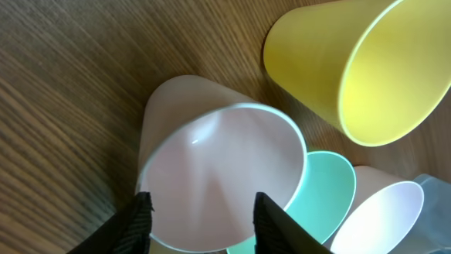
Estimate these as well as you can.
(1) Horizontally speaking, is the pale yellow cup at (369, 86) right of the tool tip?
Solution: Yes
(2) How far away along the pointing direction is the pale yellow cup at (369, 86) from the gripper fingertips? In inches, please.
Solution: 3.2 in
